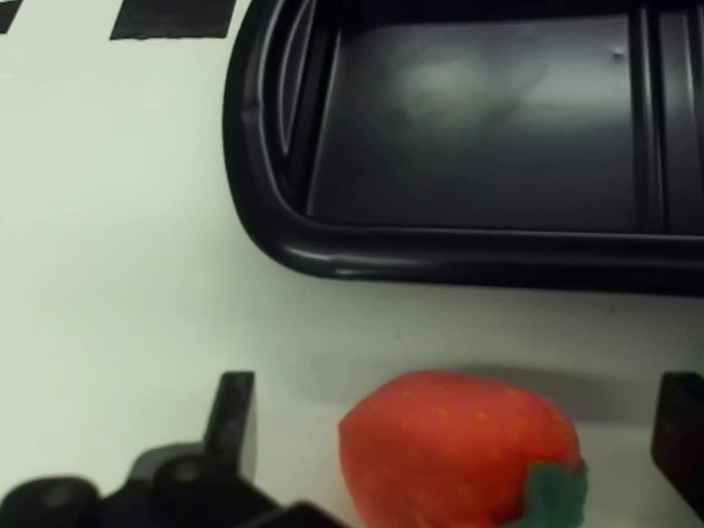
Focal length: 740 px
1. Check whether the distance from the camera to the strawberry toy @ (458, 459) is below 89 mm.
no
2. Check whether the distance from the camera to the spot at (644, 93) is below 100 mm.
no
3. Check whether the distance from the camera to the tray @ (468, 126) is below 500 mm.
yes
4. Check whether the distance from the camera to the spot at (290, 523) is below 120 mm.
yes
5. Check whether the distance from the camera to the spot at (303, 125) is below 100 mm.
no
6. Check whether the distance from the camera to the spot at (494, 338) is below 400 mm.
yes
